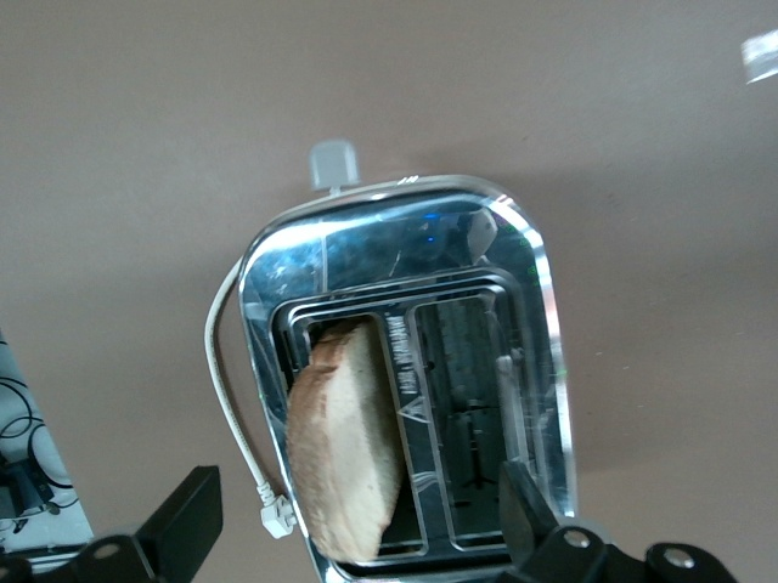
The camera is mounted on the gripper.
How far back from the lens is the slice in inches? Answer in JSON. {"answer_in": 8.3}
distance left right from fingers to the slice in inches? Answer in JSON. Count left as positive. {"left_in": 0.4}
